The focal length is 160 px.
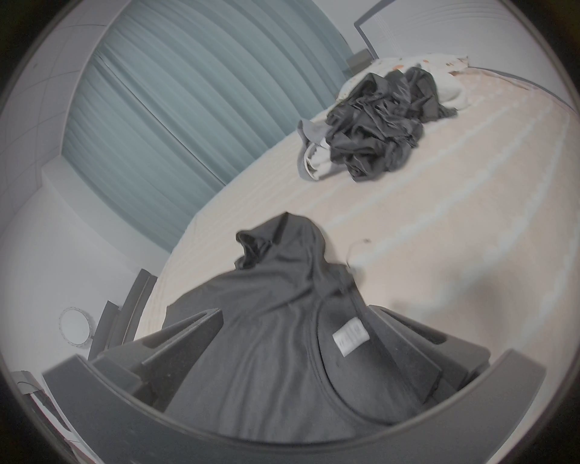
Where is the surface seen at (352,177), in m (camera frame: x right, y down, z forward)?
(0.107, -0.093, 0.247)

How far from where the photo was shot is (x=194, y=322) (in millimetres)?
68

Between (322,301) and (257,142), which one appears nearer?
(322,301)

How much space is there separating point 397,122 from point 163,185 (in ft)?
6.741

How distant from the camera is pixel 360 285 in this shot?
0.485 ft

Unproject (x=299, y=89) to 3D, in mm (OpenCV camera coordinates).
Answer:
(79, -1192, 1035)

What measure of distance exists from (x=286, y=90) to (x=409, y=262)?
4.964 ft

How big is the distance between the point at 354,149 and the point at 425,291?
19.8 centimetres

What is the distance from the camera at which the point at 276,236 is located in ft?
0.864

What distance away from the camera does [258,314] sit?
7.70 inches

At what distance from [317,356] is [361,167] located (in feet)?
0.805

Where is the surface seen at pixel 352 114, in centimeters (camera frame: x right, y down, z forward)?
(11.0, -20.7, 22.5)

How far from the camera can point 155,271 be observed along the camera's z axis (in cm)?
181.0

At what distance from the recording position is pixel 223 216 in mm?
630

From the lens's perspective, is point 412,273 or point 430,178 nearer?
point 412,273

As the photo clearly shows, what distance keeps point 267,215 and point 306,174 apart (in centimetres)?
13.1

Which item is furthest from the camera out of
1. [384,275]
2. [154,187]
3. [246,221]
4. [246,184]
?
[154,187]

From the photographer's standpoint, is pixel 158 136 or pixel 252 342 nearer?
pixel 252 342

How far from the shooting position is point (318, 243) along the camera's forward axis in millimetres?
195

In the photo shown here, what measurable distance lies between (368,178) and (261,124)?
4.391ft

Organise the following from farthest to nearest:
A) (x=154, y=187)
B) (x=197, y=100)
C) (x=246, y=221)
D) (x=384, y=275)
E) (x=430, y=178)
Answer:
(x=154, y=187), (x=197, y=100), (x=246, y=221), (x=430, y=178), (x=384, y=275)

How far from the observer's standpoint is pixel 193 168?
136.6 cm

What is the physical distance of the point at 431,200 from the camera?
14.4cm
